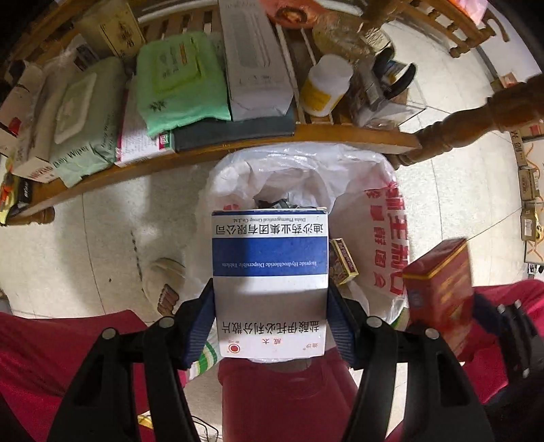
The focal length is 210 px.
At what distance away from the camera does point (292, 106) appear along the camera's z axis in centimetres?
24.2

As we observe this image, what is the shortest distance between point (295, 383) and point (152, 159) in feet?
1.378

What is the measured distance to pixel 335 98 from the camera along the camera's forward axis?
0.666ft

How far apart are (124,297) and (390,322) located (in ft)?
1.763

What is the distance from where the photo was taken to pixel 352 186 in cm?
26.4

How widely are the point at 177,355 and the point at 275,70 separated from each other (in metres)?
0.251

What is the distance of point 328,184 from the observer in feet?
0.853

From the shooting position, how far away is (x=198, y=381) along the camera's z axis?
0.432 m

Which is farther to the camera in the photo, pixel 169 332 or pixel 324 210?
pixel 324 210

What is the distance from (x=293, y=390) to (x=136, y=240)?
0.435m

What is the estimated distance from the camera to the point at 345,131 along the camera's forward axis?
0.259m

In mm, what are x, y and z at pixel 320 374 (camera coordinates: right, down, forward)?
(95, 276, 316)

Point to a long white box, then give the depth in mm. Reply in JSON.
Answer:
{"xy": [254, 57], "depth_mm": 175}

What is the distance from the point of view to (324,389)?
0.274 meters

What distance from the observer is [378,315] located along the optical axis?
0.232 meters

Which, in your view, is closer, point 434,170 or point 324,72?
point 324,72

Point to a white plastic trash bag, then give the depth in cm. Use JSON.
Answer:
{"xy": [305, 177], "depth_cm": 24.1}

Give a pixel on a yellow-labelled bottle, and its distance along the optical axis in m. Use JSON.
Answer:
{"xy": [325, 85], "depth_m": 0.185}

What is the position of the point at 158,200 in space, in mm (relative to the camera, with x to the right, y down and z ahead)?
(-239, -61, 398)

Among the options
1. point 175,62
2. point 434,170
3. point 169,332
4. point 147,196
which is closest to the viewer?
point 169,332

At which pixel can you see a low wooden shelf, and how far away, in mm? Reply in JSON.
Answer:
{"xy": [326, 134], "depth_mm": 255}
